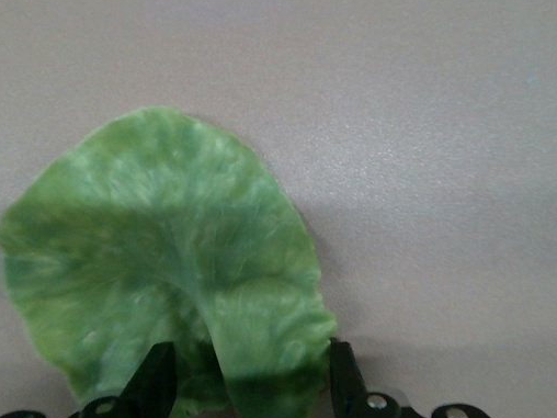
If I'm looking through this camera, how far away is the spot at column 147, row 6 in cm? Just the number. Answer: 15.4
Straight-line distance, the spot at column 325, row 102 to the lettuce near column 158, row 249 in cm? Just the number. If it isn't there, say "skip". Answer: 8.0
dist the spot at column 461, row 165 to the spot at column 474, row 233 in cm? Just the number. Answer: 2.5
